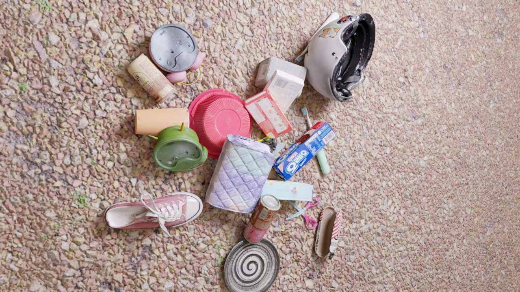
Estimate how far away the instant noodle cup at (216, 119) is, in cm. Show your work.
Edge pixels: (218, 88), (248, 137)
Real span: about 15.4 cm
Span in pixels = sqrt((248 - 218)^2 + (137 - 88)^2) = 57 px
Focal length: about 370 px
Distance = focal length * real span / span in pixels = 370 * 15.4 / 57 = 100.0 cm
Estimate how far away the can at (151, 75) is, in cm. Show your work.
Edge pixels: (133, 60), (168, 98)
Real span: about 12.5 cm
Span in pixels = sqrt((168 - 133)^2 + (98 - 60)^2) = 52 px
Distance = focal length * real span / span in pixels = 370 * 12.5 / 52 = 88.9 cm
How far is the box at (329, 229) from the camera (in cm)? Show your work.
Edge pixels: (330, 206), (322, 256)
Real span: about 16.1 cm
Span in pixels = sqrt((330 - 322)^2 + (256 - 206)^2) = 51 px
Distance = focal length * real span / span in pixels = 370 * 16.1 / 51 = 116.8 cm
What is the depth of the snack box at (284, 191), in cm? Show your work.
Edge pixels: (262, 189), (312, 193)
Real span: about 14.6 cm
Span in pixels = sqrt((312 - 262)^2 + (193 - 189)^2) = 50 px
Distance = focal length * real span / span in pixels = 370 * 14.6 / 50 = 108.0 cm
